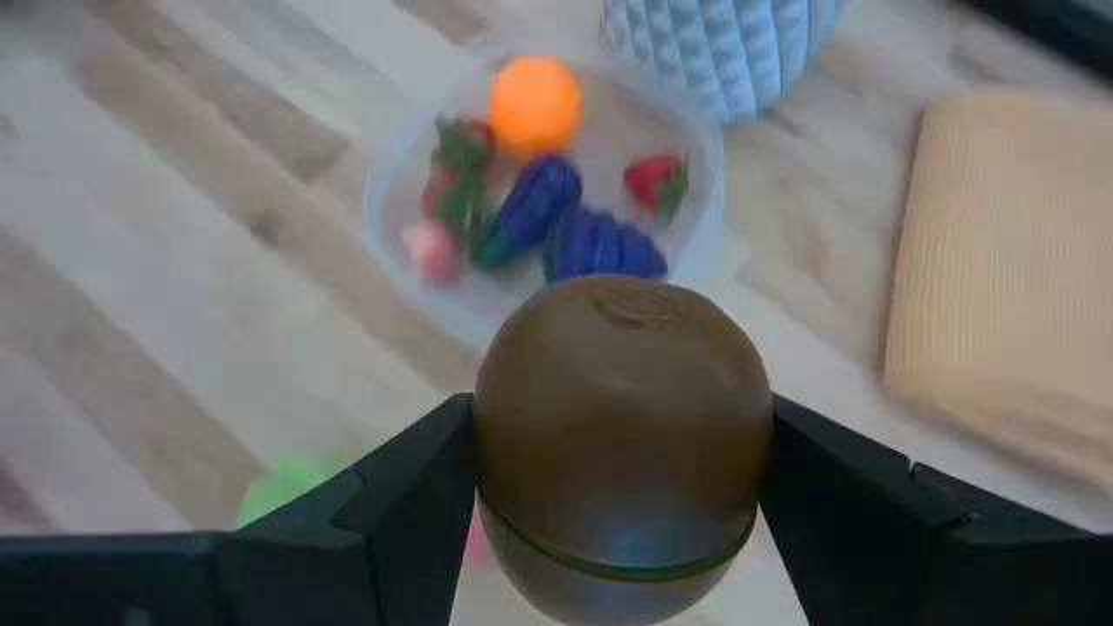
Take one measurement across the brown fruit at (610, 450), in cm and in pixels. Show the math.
Actual size ≈ 4.7 cm
Edge pixels: (479, 450), (767, 450)
Size in pixels = 767 - 479 = 288 px
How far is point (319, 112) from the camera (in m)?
0.36
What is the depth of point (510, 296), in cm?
31.8
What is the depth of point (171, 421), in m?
0.31
